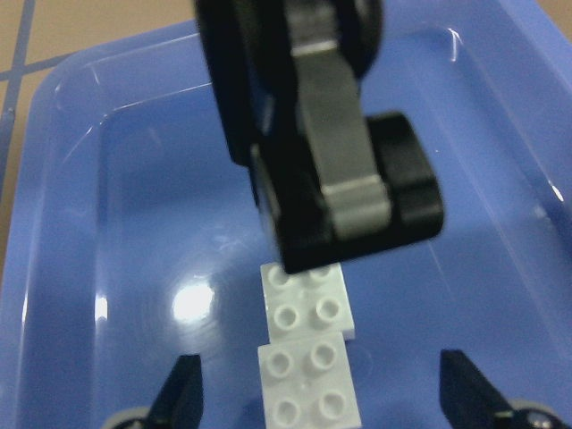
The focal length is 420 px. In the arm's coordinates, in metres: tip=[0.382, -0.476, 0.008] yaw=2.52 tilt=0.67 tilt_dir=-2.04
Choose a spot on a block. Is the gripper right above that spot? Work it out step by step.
Block: at (308, 393)
Spot straight below the gripper: (318, 364)
Error right in the picture ≈ -0.003 m
Error up in the picture ≈ -0.012 m
Picture right, in the arm's axes = (cos(yaw), sin(yaw)) = (cos(2.52), sin(2.52)) = (-0.813, 0.582)
Picture up, in the arm's axes = (-sin(yaw), cos(yaw)) = (-0.582, -0.813)
Move = error right × picture right + error up × picture up = -0.003 × (-0.813, 0.582) + (-0.012) × (-0.582, -0.813) = (0.009, 0.008) m
Goal = tip + move = (0.382, -0.476) + (0.009, 0.008) = (0.391, -0.468) m
Distance to move = √(0.009² + 0.008²) = 0.012 m
Lined up (within 0.02 m)? 0.012 < 0.02, so yes
